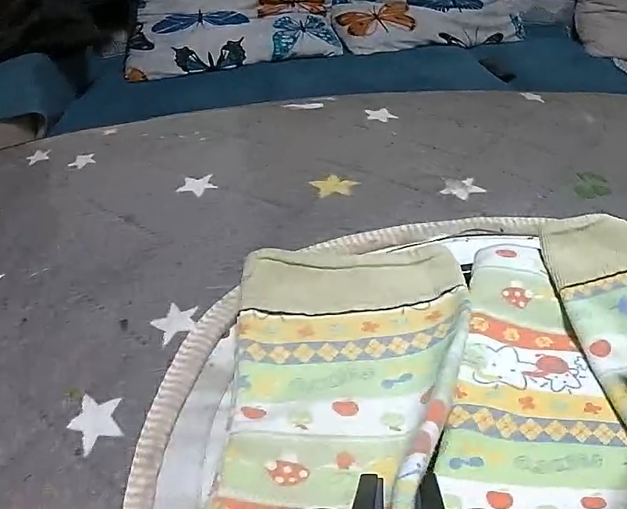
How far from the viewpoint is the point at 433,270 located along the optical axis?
0.867 feet

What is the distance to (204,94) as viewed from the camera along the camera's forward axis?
1.37 meters

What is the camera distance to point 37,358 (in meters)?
0.25

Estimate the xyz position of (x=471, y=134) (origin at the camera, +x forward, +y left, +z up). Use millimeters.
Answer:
(394, -108, 87)

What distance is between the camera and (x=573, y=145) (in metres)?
0.38

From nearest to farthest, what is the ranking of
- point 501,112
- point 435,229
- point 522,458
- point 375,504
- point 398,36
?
point 375,504
point 522,458
point 435,229
point 501,112
point 398,36

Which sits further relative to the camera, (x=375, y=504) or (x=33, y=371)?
(x=33, y=371)

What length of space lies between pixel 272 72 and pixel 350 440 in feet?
4.55

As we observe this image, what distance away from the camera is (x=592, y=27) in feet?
5.55

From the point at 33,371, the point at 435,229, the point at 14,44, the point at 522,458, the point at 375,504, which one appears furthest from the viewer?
the point at 14,44

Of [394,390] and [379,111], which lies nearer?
[394,390]

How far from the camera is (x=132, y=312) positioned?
0.27m

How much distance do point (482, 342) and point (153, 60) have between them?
1506 mm

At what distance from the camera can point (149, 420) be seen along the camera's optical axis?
214mm

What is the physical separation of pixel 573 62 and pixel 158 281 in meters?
1.63

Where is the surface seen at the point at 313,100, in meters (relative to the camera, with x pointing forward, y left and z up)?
(0.451, 0.003, 0.122)

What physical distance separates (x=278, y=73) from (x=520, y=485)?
1.40 m

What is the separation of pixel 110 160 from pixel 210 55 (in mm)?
1224

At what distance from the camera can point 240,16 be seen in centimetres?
156.8

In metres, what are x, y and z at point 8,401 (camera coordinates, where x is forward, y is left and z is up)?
(0.226, 0.137, -0.058)

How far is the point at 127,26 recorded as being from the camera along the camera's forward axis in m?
1.57

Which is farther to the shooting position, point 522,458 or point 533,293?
point 533,293

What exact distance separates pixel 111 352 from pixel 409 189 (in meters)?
0.19
